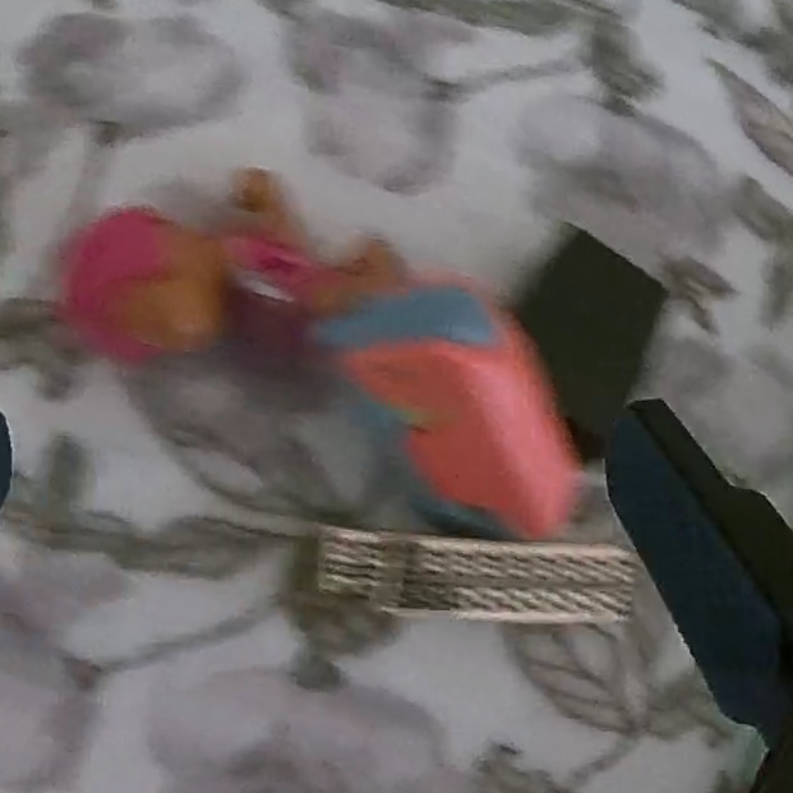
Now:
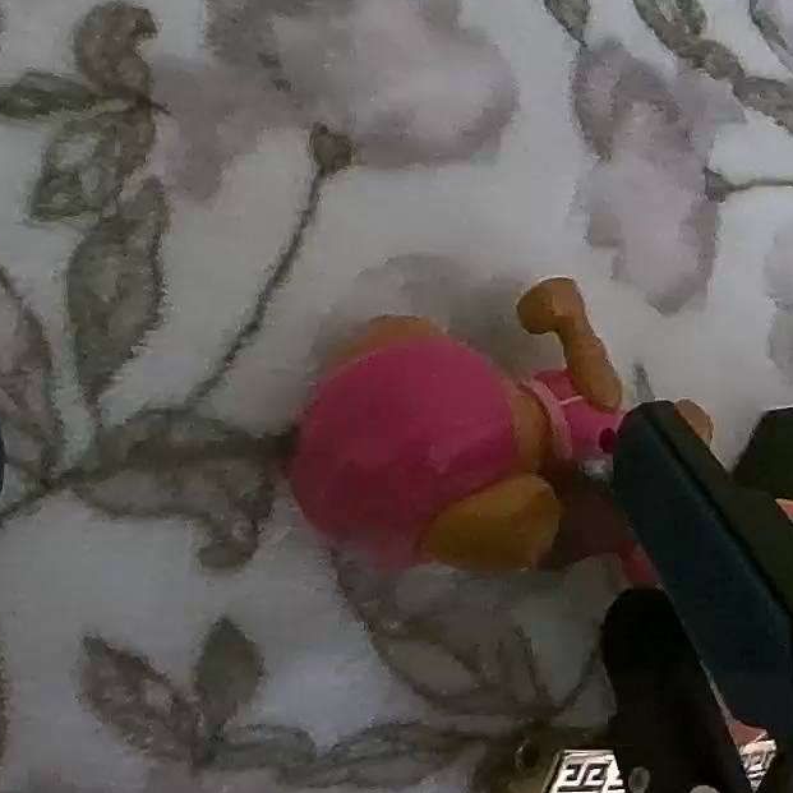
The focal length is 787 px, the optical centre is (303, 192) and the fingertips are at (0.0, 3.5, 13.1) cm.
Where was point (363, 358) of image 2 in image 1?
[91, 236]
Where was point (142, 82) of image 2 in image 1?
out of view
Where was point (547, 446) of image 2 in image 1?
[220, 274]
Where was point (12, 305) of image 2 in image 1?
out of view
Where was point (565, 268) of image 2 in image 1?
[267, 165]
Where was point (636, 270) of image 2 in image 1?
[363, 165]
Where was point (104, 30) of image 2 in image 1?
out of view
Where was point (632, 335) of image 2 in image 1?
[363, 211]
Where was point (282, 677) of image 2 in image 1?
[104, 473]
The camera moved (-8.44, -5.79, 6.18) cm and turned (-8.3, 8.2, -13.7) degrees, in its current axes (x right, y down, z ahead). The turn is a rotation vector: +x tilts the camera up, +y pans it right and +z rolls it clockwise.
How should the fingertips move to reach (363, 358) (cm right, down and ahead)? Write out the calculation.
In image 1: (91, 236)
Lens distortion: small
With the camera's turn undone = (91, 236) rotated by (8.3, -8.2, 13.7) degrees = (-27, 53)
Disparity in x = -27 - 363 = -390 px
Pixels from centre = -27 - 303 = -330 px
Depth = (focal length × move right - pixels from centre × move ahead) / disparity = (787 × (-8.44) - (-330) × 6.18) / (-390) = (-6642.28 - (-2039.4)) / (-390) = -4602.88 / (-390) = 11.8 cm
Right of the camera = (x - centre x) × depth / focal length = (363 - 303) × 11.8 / 787 = 0.9 cm
Down from the camera = (y - centre y) × depth / focal length = (358 - 192) × 11.8 / 787 = 2.5 cm
Offset = (right, down, depth) - fingertips = (0.9, 2.5, 11.8) - (0.0, 3.5, 13.1) = (0.9, -1.0, -1.3) cm
Between the fingers? maybe
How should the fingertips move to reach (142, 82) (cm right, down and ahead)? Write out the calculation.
In image 1: out of view, so can't triangulate
Depth ≈ 13.9 cm
Right of the camera = (x - centre x) × depth / focal length = (142 - 303) × 13.9 / 787 = -2.8 cm
Down from the camera = (y - centre y) × depth / focal length = (82 - 192) × 13.9 / 787 = -1.9 cm
Offset = (right, down, depth) - fingertips = (-2.8, -1.9, 13.9) - (0.0, 3.5, 13.1) = (-2.8, -5.4, 0.8) cm
Between the fingers? no
